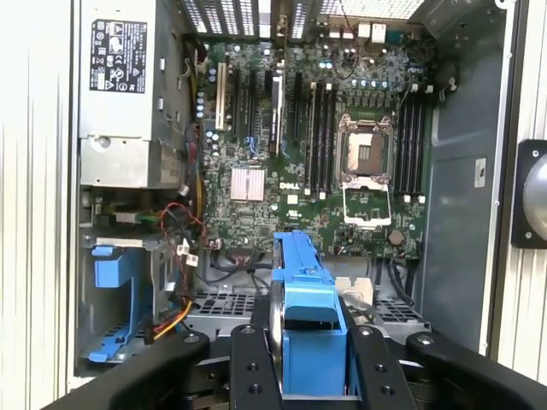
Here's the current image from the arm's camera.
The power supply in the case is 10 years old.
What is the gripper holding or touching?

a blue plastic part

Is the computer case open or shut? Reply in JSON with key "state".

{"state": "open"}

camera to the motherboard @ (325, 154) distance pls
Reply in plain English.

Roughly 451 millimetres.

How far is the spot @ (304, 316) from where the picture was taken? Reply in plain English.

114 millimetres, roughly.

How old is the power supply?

10 years

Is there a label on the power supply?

yes

